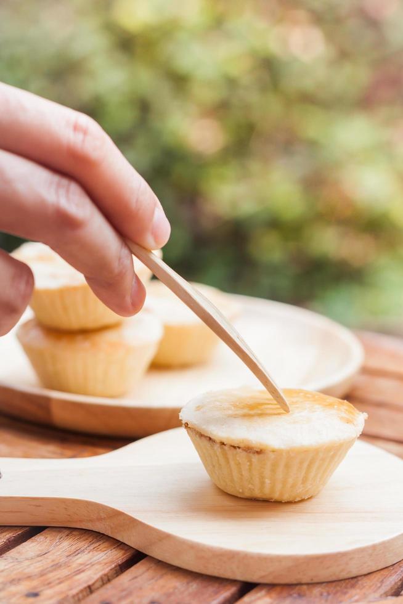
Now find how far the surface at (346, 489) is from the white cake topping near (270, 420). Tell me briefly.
Just about 0.039 metres.

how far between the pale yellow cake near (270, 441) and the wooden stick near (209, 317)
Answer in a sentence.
It comes to 0.043 metres.

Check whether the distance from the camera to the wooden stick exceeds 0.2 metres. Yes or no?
yes

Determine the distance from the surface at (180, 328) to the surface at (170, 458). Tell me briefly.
Just about 0.127 metres.

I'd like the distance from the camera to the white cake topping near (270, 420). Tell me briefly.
About 0.333 metres.

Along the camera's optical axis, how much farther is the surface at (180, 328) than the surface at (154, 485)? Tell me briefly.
By about 0.138 metres.

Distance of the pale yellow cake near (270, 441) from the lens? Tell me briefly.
0.324 metres.

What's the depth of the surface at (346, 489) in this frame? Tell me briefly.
Estimated at 0.348 metres.

